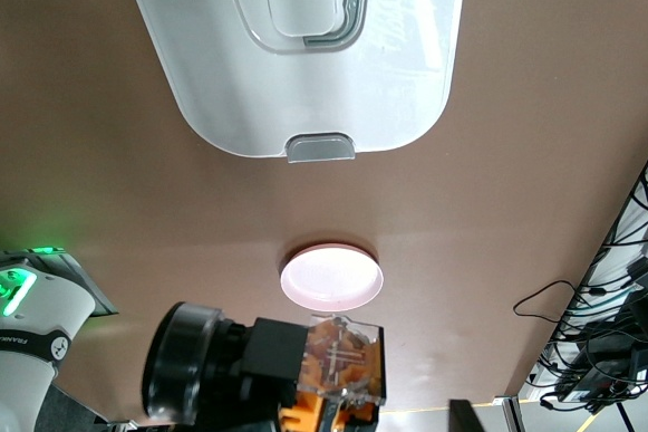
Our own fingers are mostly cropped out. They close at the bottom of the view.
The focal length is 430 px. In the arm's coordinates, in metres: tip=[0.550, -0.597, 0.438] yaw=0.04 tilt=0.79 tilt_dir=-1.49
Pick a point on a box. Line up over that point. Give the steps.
Box: pixel (297, 61)
Spot straight below the gripper: (333, 404)
Offset right in the picture ≈ -0.026 m
Offset up in the picture ≈ 0.000 m
Picture right, in the arm's axes = (cos(yaw), sin(yaw)) = (cos(0.04), sin(0.04)) = (0.999, 0.040)
Picture up, in the arm's axes = (-sin(yaw), cos(yaw)) = (-0.040, 0.999)
Move = offset right · picture right + offset up · picture up = -0.026 · (0.999, 0.040) + 0.000 · (-0.040, 0.999) = (-0.026, -0.001) m
Target = tip + move = (0.550, -0.597) + (-0.026, -0.001) = (0.524, -0.598) m
Distance to move = √((-0.026)² + (-0.001)²) = 0.026 m
Lined up before moving (within 0.02 m)? 0.026 ≥ 0.02, so no
